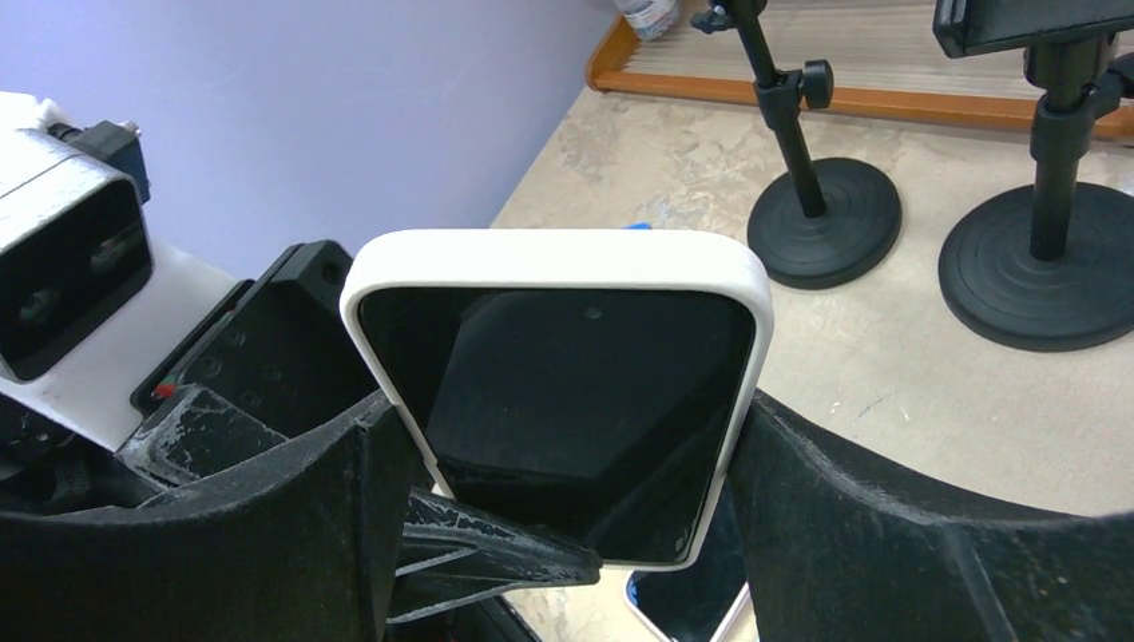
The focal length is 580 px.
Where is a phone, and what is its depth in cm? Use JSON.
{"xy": [560, 344], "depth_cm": 10.5}
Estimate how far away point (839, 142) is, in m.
0.47
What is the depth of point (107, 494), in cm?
18.3
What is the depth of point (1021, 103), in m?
0.38
